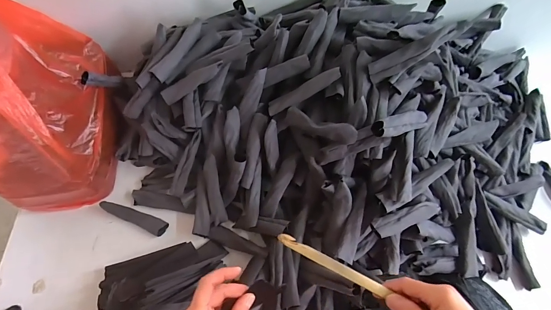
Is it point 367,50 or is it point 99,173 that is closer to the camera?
point 367,50

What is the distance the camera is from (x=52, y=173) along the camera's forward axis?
1.892 feet

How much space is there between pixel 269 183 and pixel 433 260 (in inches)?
13.93

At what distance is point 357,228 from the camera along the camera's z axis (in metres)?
0.54

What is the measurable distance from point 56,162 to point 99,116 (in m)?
0.14

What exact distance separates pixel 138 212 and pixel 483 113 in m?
0.85

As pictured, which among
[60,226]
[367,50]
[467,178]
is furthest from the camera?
[60,226]

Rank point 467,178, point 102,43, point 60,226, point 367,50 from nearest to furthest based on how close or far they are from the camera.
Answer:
point 367,50 → point 467,178 → point 60,226 → point 102,43

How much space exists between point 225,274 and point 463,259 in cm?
47.8

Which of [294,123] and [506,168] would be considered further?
[506,168]

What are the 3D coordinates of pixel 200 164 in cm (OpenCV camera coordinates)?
(-16.5, 2.1, 63.9)

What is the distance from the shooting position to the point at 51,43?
0.60m

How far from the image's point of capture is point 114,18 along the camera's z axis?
751 millimetres

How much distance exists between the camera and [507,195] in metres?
0.67

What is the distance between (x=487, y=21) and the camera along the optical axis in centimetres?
74.3

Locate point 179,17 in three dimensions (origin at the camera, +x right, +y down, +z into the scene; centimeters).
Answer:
(-26.6, -37.8, 80.5)

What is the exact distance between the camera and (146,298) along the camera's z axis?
477mm

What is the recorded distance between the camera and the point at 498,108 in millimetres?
751

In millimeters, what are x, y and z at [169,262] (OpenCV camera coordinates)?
(-209, 212, 574)

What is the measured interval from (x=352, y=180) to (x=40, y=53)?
0.66m

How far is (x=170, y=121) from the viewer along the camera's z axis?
0.65 meters

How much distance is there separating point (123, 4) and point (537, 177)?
3.552 feet

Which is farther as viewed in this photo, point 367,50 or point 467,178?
point 467,178
